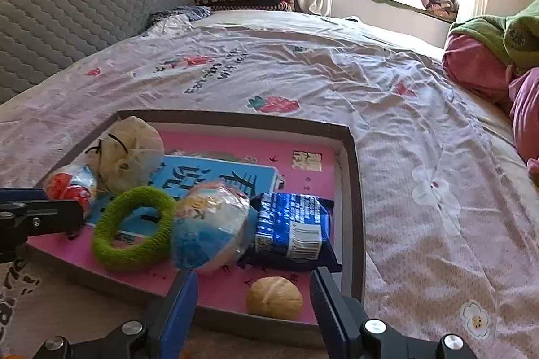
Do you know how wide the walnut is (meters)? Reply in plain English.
The walnut measures 0.032 m across.
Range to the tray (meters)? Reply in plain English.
The camera depth at the tray is 0.137 m.
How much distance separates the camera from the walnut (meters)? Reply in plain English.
The walnut sits 0.140 m from the camera.
